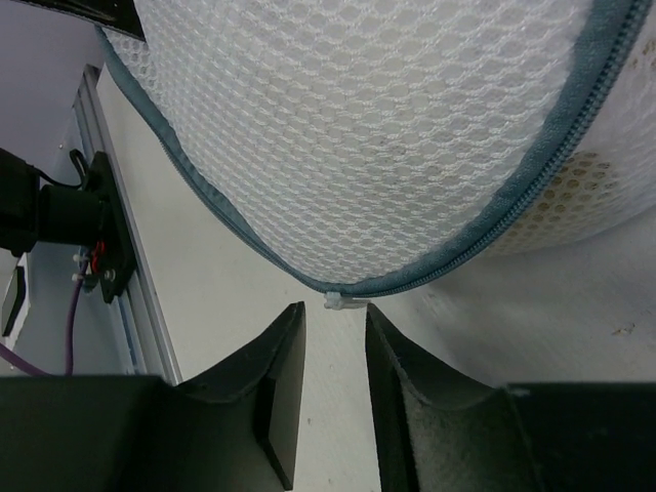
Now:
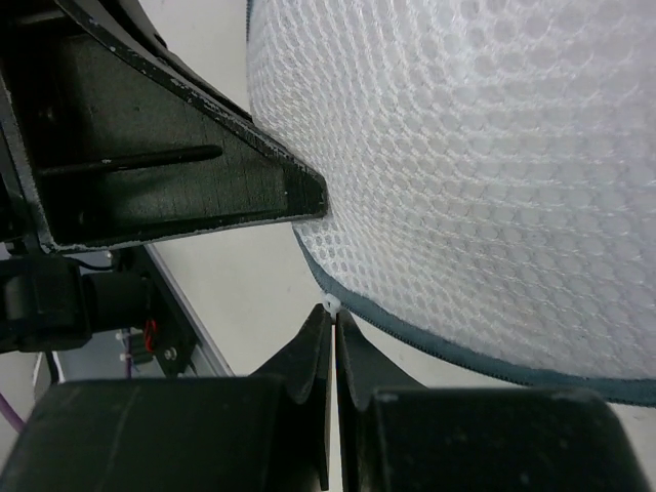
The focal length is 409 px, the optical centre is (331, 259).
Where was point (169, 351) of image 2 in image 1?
[109, 271]
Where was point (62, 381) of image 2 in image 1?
[26, 298]
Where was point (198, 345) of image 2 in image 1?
[136, 271]
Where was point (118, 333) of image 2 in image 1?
[75, 255]
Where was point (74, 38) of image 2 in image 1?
out of view
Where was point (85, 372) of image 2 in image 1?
[47, 292]
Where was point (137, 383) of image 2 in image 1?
on the gripper
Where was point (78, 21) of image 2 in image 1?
out of view
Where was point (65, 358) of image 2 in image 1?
[34, 277]
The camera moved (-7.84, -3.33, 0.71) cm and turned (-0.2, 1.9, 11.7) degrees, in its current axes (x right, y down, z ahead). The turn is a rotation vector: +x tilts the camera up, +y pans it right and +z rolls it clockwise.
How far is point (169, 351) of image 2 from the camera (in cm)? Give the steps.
In image 1: (109, 271)
Lens distortion: small
Without the rotation = (109, 271) rotated by (0.2, -1.9, -11.7) degrees = (98, 317)
Disparity in x = 98 - 169 = -71 px
Pixels from centre = 98 - 331 = -233 px
Depth = (focal length * move right - pixels from centre * move ahead) / disparity = (409 * (-7.84) - (-233) * 0.71) / (-71) = (-3206.56 - (-165.43)) / (-71) = -3041.13 / (-71) = 42.8 cm
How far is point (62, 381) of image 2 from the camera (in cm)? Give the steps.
In image 1: (26, 298)
Lens distortion: small
Without the rotation = (26, 298) rotated by (0.2, -1.9, -11.7) degrees = (19, 361)
Disparity in x = 19 - 62 = -43 px
Pixels from centre = 19 - 331 = -312 px
Depth = (focal length * move right - pixels from centre * move ahead) / disparity = (409 * (-7.84) - (-312) * 0.71) / (-43) = (-3206.56 - (-221.52)) / (-43) = -2985.04 / (-43) = 69.4 cm
